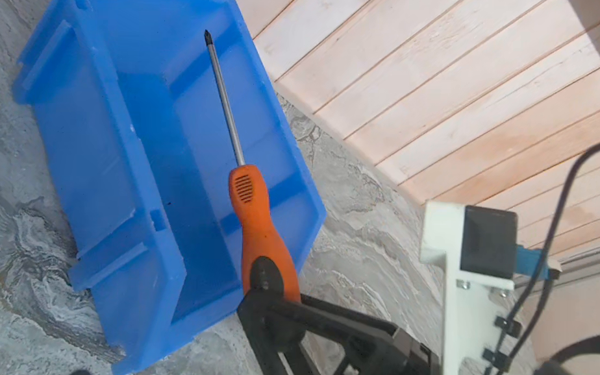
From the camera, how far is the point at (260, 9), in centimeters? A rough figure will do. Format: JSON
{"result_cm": 53}

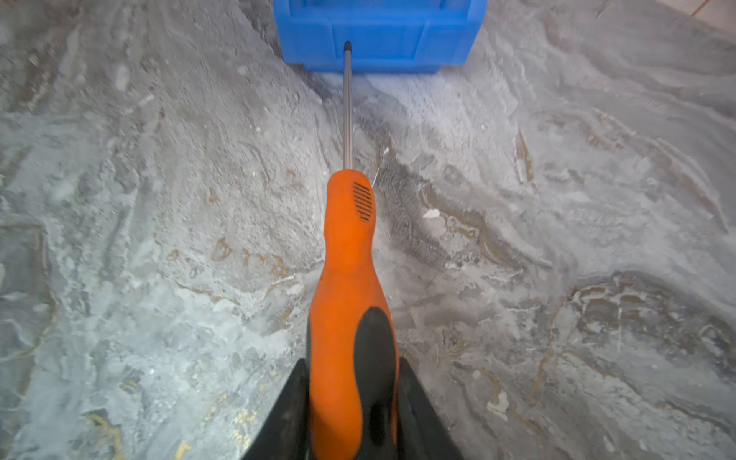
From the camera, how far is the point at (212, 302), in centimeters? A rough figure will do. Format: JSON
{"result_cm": 17}

